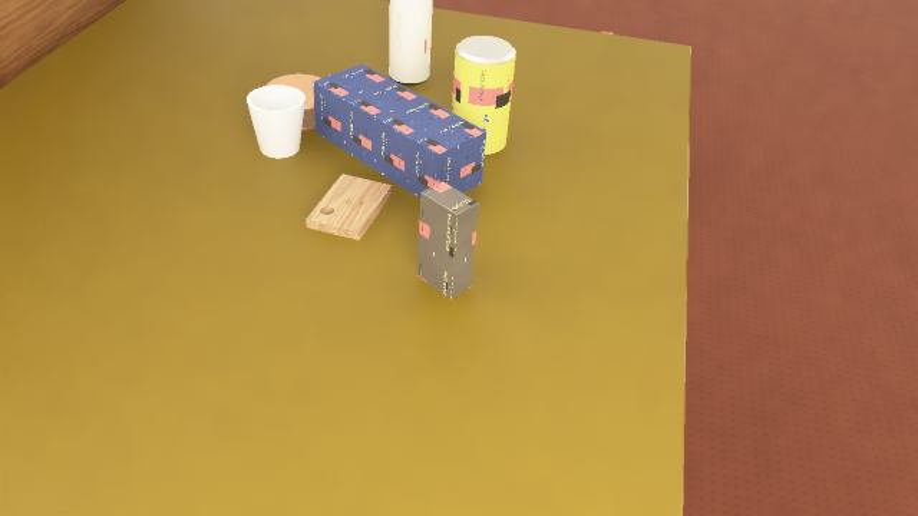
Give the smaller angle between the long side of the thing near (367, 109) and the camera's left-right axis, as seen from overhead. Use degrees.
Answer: 45
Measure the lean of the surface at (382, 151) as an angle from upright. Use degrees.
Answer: 0
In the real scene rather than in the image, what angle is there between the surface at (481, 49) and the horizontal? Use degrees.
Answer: 0
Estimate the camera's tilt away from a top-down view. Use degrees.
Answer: 51
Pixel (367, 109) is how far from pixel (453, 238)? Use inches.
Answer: 10
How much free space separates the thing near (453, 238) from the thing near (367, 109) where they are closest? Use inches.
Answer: 4
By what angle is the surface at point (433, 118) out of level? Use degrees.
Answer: 0
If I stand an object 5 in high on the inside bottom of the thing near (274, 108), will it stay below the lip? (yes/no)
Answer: No
